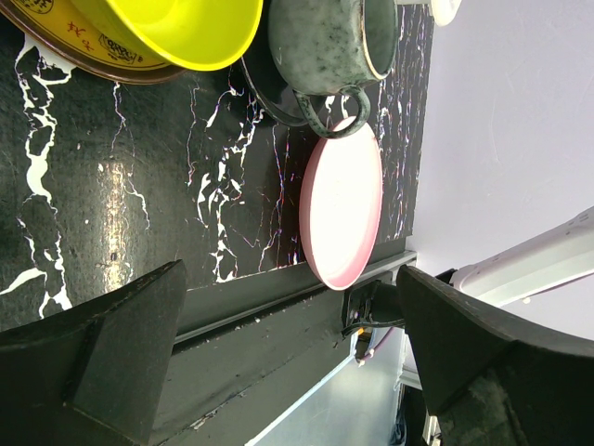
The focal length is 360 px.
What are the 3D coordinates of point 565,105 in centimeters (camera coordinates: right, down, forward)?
(51.0, -23.1, 68.2)

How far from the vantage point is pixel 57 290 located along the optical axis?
182 mm

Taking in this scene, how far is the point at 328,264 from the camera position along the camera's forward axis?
0.427 metres

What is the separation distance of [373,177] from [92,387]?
44.4 centimetres

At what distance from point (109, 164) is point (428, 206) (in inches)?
29.13

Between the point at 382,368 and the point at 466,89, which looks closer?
the point at 382,368

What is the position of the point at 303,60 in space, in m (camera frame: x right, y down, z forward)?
(0.004, -0.121, 0.265)

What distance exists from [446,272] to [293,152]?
30.6 cm

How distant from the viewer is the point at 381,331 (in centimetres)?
63.3

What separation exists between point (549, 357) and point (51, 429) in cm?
9.4

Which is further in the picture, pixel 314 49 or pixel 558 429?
pixel 314 49

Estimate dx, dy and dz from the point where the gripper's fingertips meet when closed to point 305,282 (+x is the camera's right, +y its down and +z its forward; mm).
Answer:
(11, 46, 270)

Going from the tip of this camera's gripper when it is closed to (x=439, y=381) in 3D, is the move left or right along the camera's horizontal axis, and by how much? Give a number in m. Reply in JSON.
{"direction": "right", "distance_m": 0.044}

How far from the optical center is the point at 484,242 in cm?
77.3

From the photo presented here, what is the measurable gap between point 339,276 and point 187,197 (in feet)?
0.785

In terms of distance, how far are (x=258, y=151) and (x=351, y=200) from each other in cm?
19.2

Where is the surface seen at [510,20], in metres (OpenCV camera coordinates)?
(0.425, -0.412, 0.718)

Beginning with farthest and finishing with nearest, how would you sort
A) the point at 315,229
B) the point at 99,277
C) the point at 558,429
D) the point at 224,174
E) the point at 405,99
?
the point at 405,99 → the point at 315,229 → the point at 224,174 → the point at 99,277 → the point at 558,429

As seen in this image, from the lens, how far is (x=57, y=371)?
0.068 metres

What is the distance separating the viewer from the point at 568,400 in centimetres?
5.9

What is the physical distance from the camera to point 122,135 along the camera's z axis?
20.2 cm

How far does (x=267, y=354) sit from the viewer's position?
13.87 inches

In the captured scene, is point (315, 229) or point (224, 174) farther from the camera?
point (315, 229)

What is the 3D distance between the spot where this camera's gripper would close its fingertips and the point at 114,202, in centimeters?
12.0

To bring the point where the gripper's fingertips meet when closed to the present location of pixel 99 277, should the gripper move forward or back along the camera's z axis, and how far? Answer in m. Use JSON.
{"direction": "forward", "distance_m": 0.052}

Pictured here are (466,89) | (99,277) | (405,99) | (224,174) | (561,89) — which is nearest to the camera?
(99,277)

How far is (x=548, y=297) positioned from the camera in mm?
743
